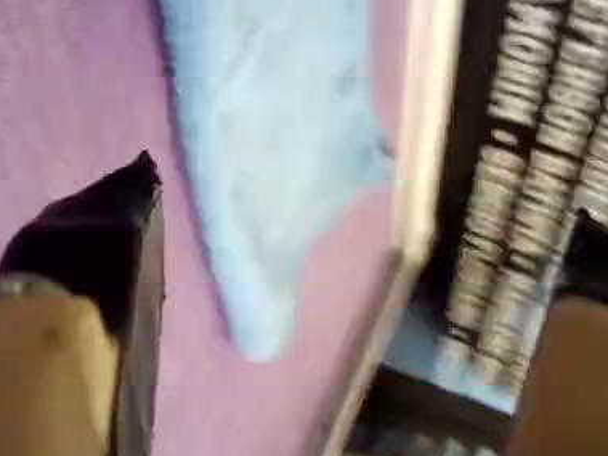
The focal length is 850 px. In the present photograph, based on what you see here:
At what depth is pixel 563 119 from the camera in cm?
69.4

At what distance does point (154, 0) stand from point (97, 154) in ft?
0.15

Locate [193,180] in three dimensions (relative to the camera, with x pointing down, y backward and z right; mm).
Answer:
(-17, -295, -39)

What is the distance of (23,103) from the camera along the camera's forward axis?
195 mm

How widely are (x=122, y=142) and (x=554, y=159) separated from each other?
0.56 meters

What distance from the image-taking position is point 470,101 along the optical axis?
2.358 ft

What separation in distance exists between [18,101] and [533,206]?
26.05 inches

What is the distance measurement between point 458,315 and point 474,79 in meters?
0.38

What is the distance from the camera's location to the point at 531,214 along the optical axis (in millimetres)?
801

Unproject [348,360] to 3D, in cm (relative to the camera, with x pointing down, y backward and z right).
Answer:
(11.8, -74.9, 4.0)

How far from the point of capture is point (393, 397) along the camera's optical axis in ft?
3.60

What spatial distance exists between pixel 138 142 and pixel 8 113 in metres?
0.07

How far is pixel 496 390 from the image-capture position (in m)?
1.11

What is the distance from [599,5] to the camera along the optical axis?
1.964 feet

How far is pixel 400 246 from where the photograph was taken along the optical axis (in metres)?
0.81

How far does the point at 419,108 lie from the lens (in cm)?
65.8

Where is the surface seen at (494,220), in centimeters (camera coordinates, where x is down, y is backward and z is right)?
(-0.7, -83.0, 18.6)

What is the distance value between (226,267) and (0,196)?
147 millimetres
